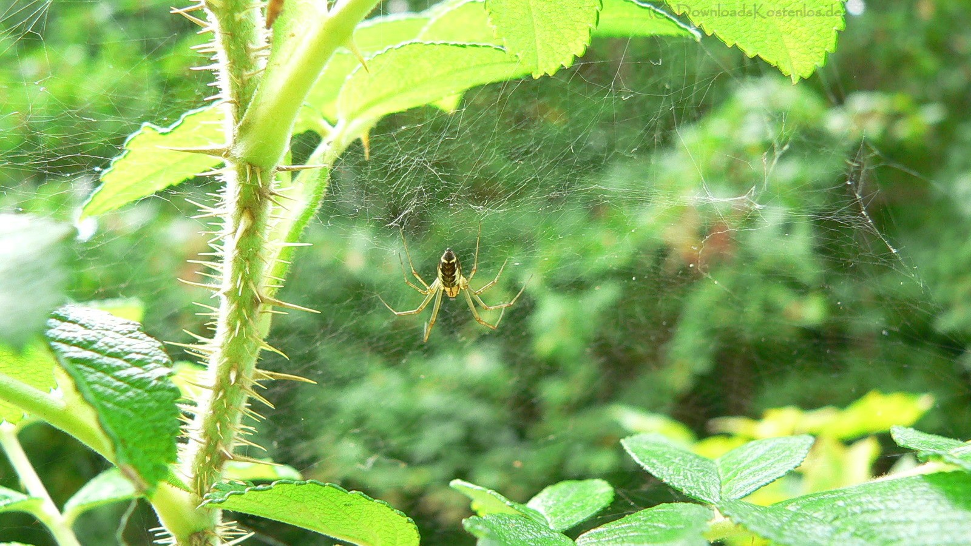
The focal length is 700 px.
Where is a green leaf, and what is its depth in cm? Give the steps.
Position in the image: (320, 511)
Endpoints: (209, 494), (417, 531)
Span in the image = √((417 - 209)² + (531 - 494)²) = 211 px
Actual span ≈ 2.6 cm
Depth = focal length · actual span / span in the image = 700 · 2.6 / 211 = 8.6 cm
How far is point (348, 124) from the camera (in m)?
0.112
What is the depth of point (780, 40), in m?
0.092
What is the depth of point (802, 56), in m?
0.094
